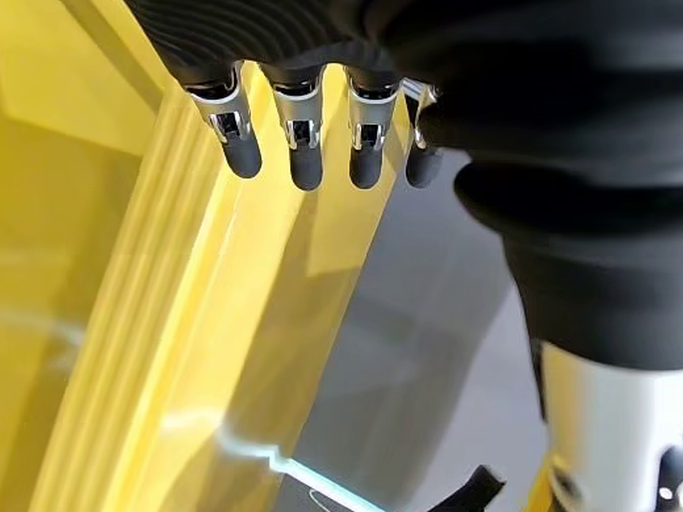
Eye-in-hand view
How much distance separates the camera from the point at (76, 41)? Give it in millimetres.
378 millimetres
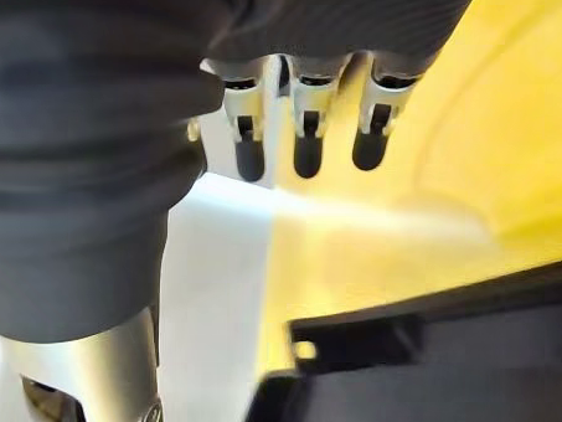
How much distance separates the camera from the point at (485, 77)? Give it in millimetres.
286 millimetres
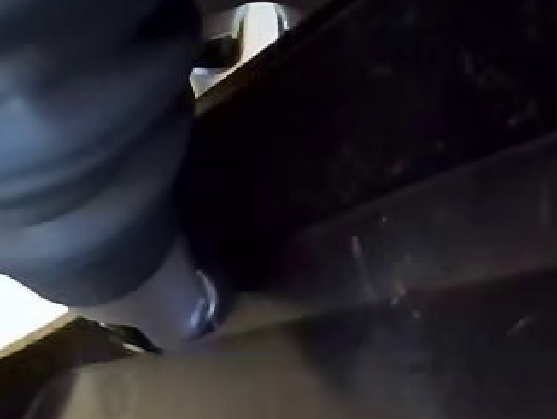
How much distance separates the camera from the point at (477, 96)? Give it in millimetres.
95 millimetres
